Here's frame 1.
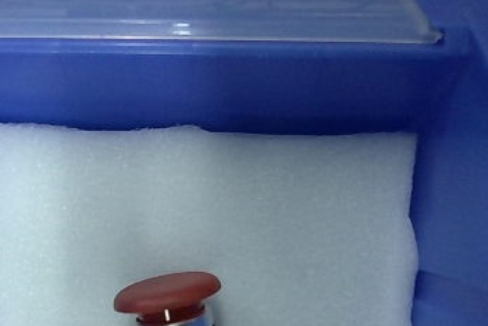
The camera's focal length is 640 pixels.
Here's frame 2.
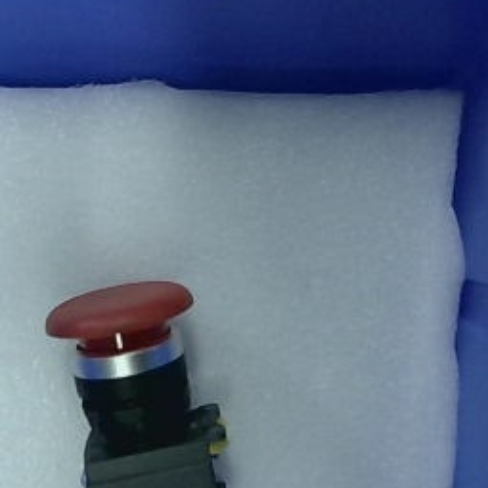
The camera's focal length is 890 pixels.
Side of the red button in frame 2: left.
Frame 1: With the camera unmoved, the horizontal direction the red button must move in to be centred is right.
